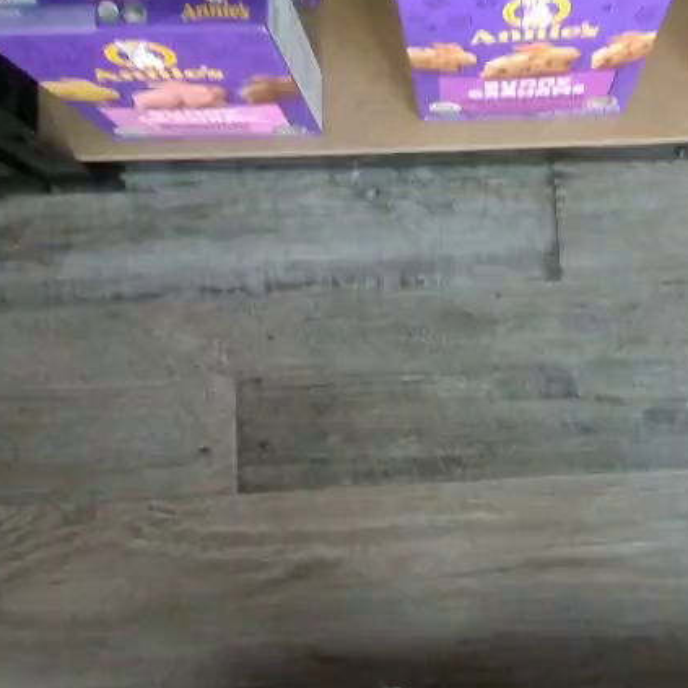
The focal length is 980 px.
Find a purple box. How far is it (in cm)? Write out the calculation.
Location: (532, 13)
Edges: (400, 16), (664, 16)
Apparent span = 664 − 400 = 264 px
Physical span ≈ 13.7 cm
Depth = focal length × physical span / apparent span = 980 × 13.7 / 264 = 50.9 cm
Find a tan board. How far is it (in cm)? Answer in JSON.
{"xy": [370, 111], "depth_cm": 66.5}
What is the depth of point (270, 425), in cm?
70.8
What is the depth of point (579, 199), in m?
0.73
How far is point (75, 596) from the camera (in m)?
0.70
